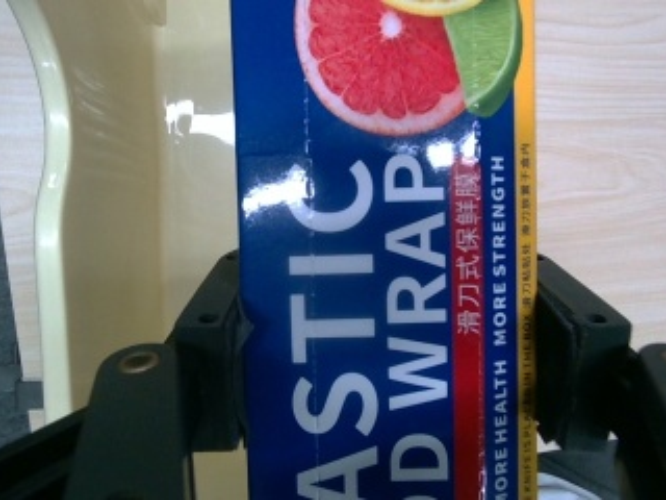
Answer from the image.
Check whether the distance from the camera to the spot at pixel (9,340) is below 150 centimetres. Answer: yes
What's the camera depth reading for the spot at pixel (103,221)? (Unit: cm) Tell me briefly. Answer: That's 21.7 centimetres.
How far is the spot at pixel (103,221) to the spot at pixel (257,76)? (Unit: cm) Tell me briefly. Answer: Around 16.9 centimetres.
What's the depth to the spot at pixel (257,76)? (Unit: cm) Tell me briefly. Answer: The depth is 7.9 centimetres.
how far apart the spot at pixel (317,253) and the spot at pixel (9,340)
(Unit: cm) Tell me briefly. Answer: They're about 108.5 centimetres apart.
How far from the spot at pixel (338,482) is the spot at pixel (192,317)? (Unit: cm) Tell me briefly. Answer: ~4.0 centimetres
